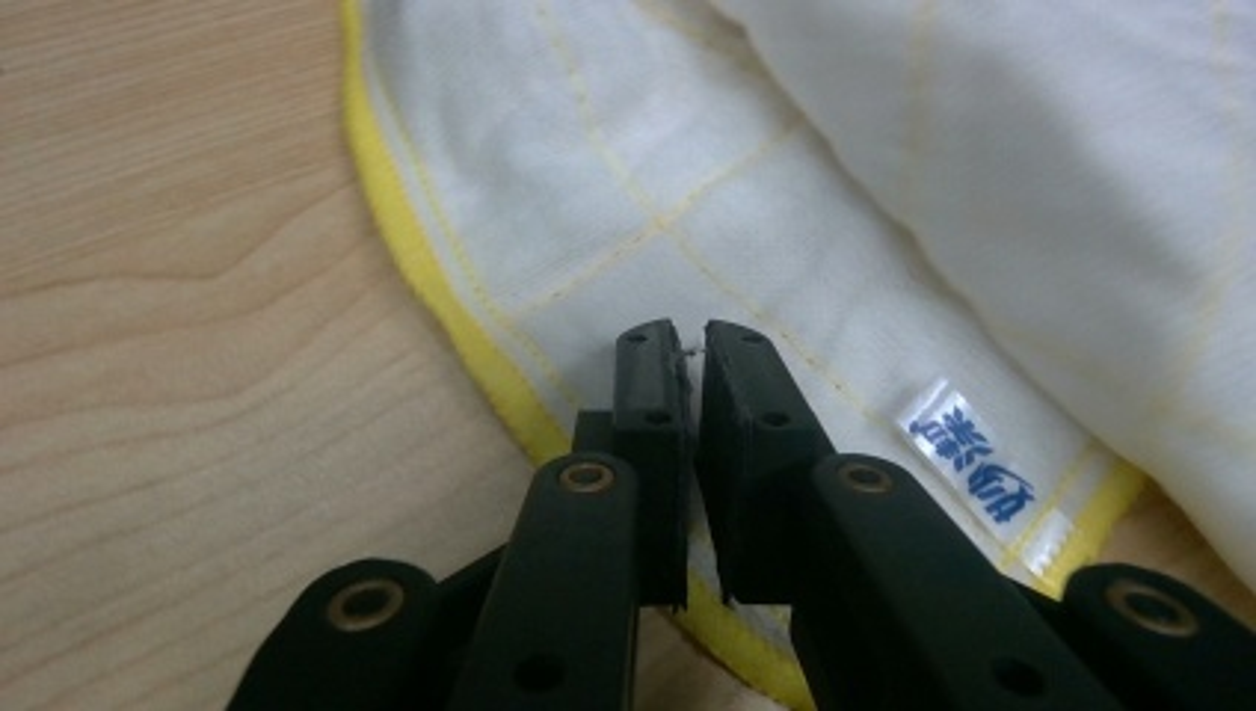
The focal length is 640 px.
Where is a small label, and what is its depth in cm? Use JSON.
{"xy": [949, 434], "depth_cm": 10.4}
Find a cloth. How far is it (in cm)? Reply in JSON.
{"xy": [611, 188], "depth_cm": 11.9}
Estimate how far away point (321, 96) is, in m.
0.14
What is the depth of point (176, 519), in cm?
10.0
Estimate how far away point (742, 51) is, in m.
0.15
